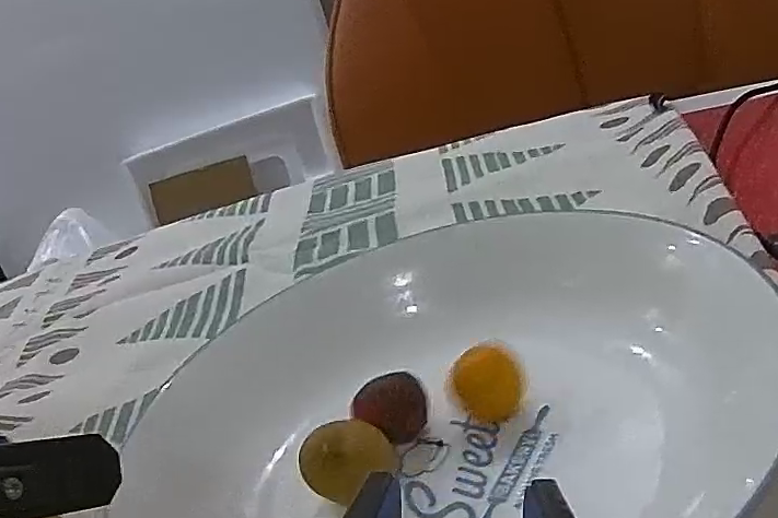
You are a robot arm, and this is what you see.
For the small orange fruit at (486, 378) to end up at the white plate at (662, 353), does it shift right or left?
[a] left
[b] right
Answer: [b]
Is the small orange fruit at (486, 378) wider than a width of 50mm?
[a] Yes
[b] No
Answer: [b]
